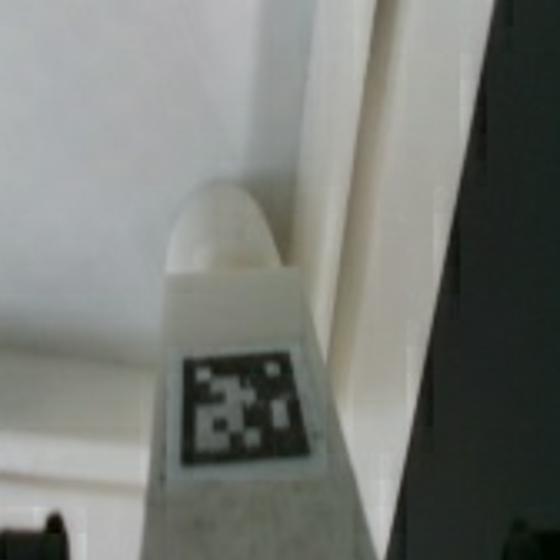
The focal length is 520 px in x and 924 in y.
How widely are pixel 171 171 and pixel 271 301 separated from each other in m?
0.050

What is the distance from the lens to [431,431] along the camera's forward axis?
18.4cm

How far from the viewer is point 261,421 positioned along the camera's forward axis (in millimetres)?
86

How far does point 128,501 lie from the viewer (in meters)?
0.136

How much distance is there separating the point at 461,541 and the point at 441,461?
0.075 feet

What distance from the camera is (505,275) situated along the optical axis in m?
0.176

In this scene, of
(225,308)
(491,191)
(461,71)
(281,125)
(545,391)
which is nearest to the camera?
(225,308)

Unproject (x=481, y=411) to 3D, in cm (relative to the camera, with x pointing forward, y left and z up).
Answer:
(18.6, -6.9, -2.6)

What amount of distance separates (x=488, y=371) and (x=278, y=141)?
0.088 m

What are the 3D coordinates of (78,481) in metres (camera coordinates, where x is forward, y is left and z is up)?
(0.132, 0.052, -0.029)

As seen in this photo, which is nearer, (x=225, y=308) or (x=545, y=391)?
(x=225, y=308)

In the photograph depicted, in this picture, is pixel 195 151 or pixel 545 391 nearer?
pixel 195 151

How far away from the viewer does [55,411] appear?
13.4 cm

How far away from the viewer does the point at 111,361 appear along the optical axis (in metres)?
0.152

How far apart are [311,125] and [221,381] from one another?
2.45 inches

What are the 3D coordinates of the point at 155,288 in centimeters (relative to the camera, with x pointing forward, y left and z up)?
(15.1, 3.6, -0.1)

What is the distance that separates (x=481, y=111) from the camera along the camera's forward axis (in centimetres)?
16.2

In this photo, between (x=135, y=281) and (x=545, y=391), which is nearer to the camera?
(x=135, y=281)

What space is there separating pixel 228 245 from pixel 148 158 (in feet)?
0.107

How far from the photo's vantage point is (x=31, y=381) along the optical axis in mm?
139

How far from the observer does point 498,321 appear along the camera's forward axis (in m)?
0.179

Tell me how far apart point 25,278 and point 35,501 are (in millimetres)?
35

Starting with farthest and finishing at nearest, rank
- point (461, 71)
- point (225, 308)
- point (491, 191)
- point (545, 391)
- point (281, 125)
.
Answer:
point (545, 391) > point (491, 191) > point (281, 125) > point (461, 71) > point (225, 308)
